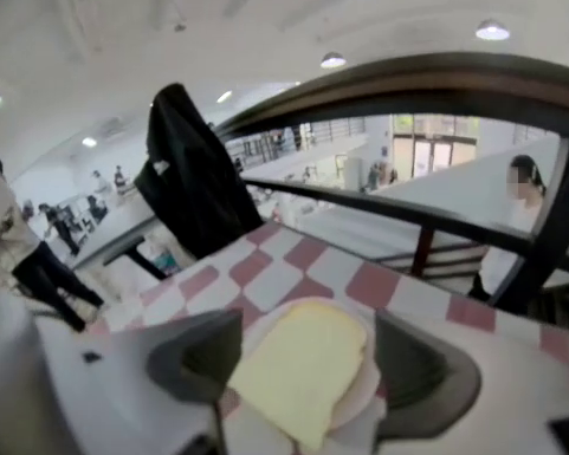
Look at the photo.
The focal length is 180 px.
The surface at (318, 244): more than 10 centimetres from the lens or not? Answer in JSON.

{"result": true}

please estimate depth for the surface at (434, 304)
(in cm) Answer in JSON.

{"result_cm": 16.8}

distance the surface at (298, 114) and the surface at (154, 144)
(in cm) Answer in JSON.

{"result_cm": 32.4}

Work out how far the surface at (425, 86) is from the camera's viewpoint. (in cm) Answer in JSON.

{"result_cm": 13.4}

